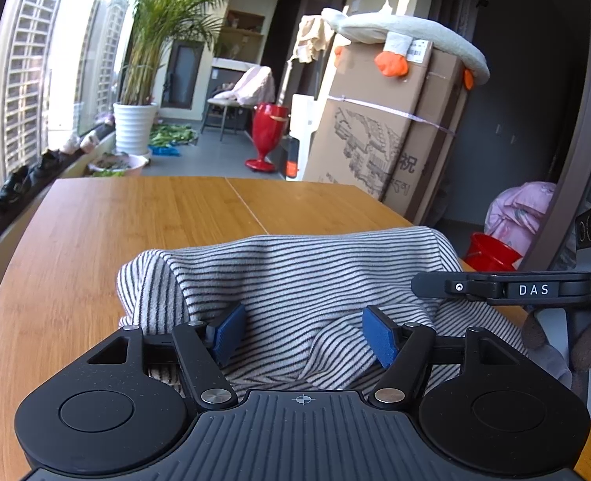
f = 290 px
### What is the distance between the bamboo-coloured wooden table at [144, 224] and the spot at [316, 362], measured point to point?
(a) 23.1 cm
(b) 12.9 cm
(a) 23.1 cm

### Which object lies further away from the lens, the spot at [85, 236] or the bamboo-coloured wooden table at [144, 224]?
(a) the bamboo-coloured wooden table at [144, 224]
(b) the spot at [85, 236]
(a) the bamboo-coloured wooden table at [144, 224]

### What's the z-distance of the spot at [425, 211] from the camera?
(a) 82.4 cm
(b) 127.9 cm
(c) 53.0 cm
(a) 82.4 cm

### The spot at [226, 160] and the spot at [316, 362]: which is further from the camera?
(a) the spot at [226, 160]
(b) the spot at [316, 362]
(a) the spot at [226, 160]

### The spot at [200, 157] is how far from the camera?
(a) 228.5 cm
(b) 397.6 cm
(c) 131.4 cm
(a) 228.5 cm

